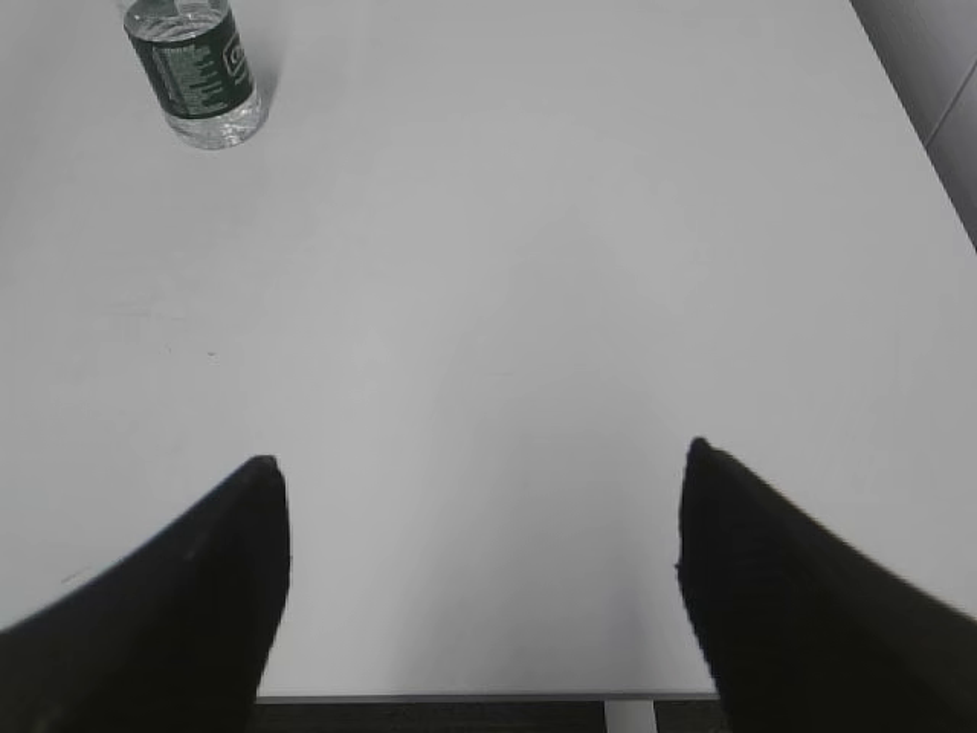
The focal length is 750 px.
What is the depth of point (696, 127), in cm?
49.4
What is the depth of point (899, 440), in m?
0.36
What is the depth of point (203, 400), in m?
0.37
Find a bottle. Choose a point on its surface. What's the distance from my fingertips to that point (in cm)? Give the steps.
Where the fingertips would meet: pixel (484, 495), depth ≈ 12.1 cm
Bottle: pixel (185, 38), depth ≈ 42.9 cm
Forward = object depth − fingertip depth = 42.9 − 12.1 = 30.8 cm
Right of the fingertips ≈ -17.3 cm
Down from the fingertips ≈ -19.6 cm
Total distance = √(forward² + right² + down²) = √(30.8² + (-17.3)² + (-19.6)²) = 40.4 cm
